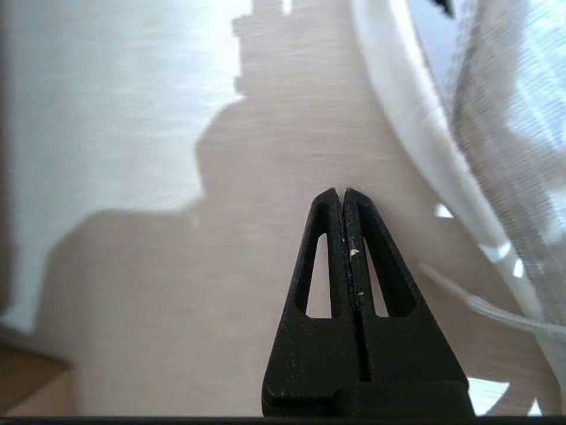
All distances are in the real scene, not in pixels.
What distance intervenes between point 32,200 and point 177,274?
3.22 inches

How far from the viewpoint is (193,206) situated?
0.161m

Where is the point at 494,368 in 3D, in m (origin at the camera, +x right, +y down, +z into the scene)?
(0.077, 0.056, 0.131)

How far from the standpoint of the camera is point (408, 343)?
71 mm

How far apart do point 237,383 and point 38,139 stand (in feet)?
0.464

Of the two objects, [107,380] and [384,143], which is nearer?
[384,143]

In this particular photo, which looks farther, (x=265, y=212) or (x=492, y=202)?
(x=265, y=212)

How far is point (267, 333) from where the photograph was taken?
16.0 cm

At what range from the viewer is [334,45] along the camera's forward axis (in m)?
0.131

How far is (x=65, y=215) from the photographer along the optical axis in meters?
0.182

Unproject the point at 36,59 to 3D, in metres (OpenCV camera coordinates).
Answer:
(-0.106, -0.066, 0.171)

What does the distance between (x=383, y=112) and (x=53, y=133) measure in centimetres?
14.4

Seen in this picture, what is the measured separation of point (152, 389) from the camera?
18.5 centimetres

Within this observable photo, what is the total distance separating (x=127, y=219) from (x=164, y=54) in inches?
2.82

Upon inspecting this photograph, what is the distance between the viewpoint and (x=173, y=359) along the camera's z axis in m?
0.178

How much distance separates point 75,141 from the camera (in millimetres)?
173

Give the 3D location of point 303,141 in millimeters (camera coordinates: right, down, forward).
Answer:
(8, -26, 141)

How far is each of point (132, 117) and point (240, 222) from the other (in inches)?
2.50

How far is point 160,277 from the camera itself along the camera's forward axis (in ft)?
0.567

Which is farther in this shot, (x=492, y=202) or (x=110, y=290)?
(x=110, y=290)

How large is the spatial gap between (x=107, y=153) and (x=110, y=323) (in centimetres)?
8.1
